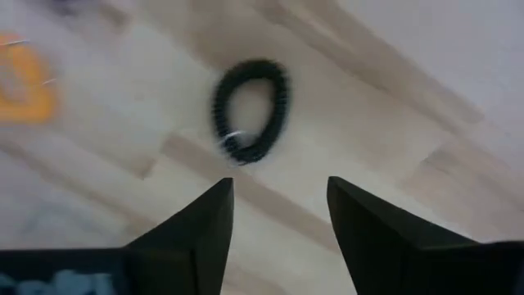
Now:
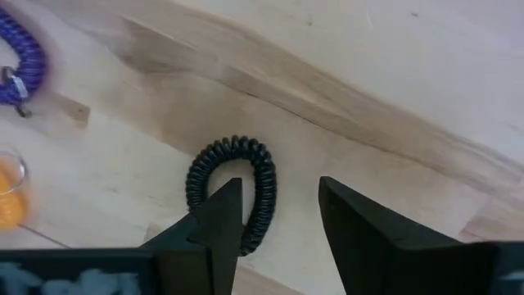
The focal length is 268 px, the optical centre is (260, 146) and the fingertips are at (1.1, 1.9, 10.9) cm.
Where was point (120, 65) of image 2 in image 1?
out of view
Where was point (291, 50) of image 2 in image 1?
out of view
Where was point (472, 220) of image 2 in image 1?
[434, 152]
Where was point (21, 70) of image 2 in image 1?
out of view
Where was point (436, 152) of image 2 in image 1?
[415, 91]
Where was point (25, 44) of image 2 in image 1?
out of view
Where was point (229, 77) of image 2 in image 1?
[263, 5]
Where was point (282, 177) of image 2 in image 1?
[296, 99]
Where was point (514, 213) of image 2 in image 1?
[468, 151]
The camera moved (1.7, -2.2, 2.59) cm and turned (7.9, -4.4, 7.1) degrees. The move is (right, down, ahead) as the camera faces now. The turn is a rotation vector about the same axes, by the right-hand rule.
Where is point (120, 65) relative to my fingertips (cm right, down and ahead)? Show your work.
In image 1: out of view, so can't triangulate
Depth by eye ≈ 11.7 cm
Right of the camera = (x - centre x) × depth / focal length = (120 - 260) × 11.7 / 268 = -6.1 cm
Down from the camera = (y - centre y) × depth / focal length = (65 - 146) × 11.7 / 268 = -3.5 cm
Offset = (right, down, depth) - fingertips = (-6.1, -3.5, 11.7) - (1.1, 1.9, 10.9) = (-7.2, -5.4, 0.8) cm
Between the fingers? no
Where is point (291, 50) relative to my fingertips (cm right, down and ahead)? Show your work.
In image 1: out of view, so can't triangulate
Depth by eye ≈ 10.5 cm
Right of the camera = (x - centre x) × depth / focal length = (291 - 260) × 10.5 / 268 = 1.2 cm
Down from the camera = (y - centre y) × depth / focal length = (50 - 146) × 10.5 / 268 = -3.8 cm
Offset = (right, down, depth) - fingertips = (1.2, -3.8, 10.5) - (1.1, 1.9, 10.9) = (0.1, -5.7, -0.4) cm
Between the fingers? no
